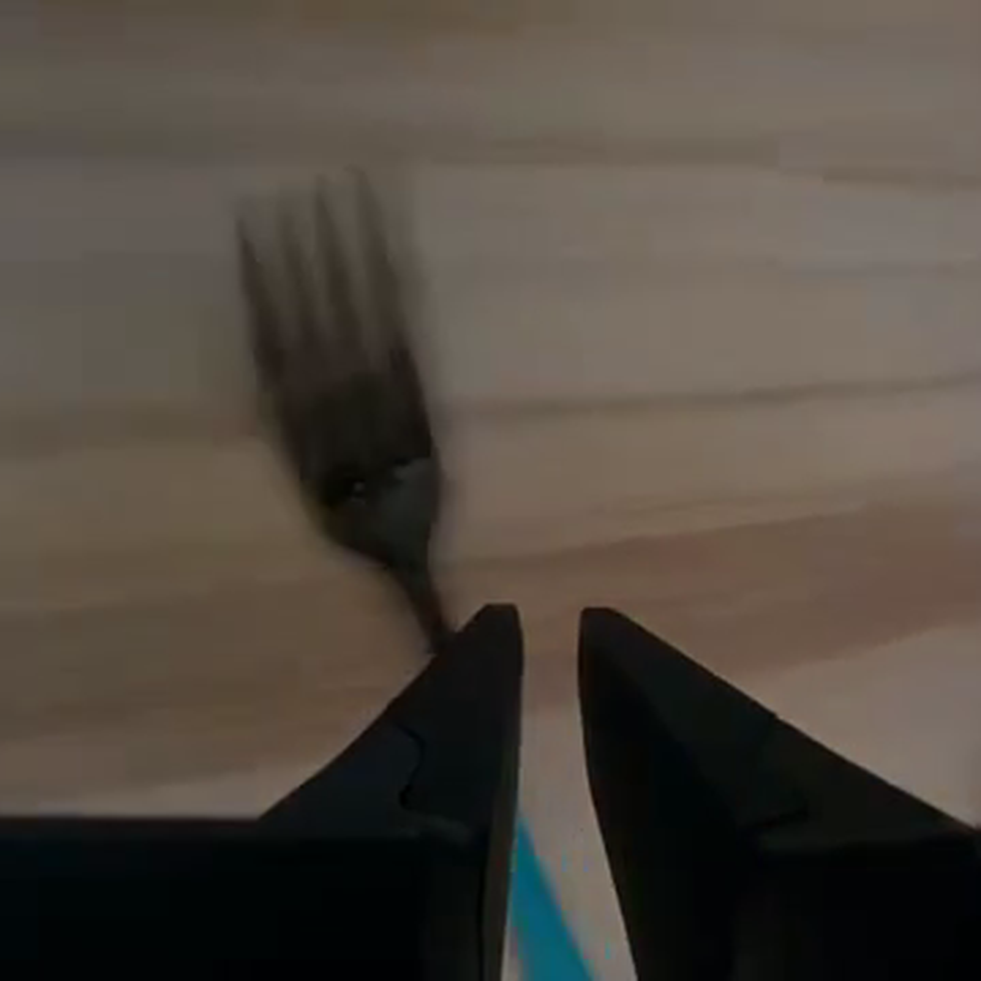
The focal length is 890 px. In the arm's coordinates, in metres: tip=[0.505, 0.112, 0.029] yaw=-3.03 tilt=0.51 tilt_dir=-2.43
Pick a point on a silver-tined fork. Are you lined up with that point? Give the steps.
Silver-tined fork: at (325, 290)
Where the gripper would land: (459, 606)
Gap right in the image ≈ -0.022 m
Gap up in the image ≈ 0.048 m
Image right, in the arm's axes = (cos(yaw), sin(yaw)) = (cos(-3.03), sin(-3.03)) = (-0.994, -0.111)
Image up, in the arm's axes = (-sin(yaw), cos(yaw)) = (0.111, -0.994)
Move = gap right × image right + gap up × image up = -0.022 × (-0.994, -0.111) + 0.048 × (0.111, -0.994) = (0.027, -0.045) m
Target = tip + move = (0.505, 0.112) + (0.027, -0.045) = (0.532, 0.067) m
Length of the move = √(0.027² + (-0.045)²) = 0.052 m
Lined up (within 0.02 m)? 0.052 ≥ 0.02, so no
